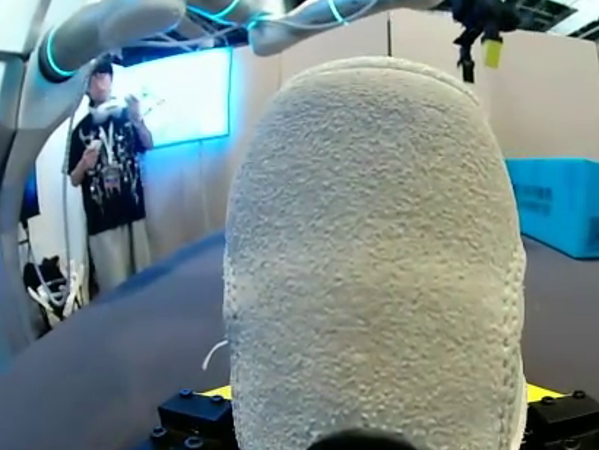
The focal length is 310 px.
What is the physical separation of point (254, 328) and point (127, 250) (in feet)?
5.528

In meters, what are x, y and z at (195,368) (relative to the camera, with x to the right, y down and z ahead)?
(-0.075, 0.090, 0.181)

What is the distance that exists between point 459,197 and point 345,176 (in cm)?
2.4

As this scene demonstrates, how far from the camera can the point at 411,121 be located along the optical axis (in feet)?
0.198

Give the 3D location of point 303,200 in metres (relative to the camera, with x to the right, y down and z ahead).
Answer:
(0.001, -0.005, 0.064)

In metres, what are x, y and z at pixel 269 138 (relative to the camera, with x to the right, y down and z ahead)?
(-0.008, -0.020, 0.071)

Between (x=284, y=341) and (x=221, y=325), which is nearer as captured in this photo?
(x=284, y=341)

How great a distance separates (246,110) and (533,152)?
183.8cm

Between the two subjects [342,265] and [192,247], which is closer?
[342,265]

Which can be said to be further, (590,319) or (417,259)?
(590,319)

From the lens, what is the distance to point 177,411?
0.074 meters

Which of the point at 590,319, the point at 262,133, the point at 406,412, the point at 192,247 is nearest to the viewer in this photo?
the point at 406,412

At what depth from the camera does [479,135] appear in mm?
59

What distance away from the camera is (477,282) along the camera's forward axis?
5.2 cm

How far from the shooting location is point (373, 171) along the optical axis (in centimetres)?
6.0

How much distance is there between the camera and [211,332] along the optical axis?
0.757 ft

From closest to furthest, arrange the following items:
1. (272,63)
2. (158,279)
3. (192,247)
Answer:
(158,279)
(192,247)
(272,63)

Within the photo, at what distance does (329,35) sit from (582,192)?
5.994 feet

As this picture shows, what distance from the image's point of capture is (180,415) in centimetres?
7.3

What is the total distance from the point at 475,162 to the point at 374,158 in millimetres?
22

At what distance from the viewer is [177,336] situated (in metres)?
0.227

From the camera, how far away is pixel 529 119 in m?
1.391

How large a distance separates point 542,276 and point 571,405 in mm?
273
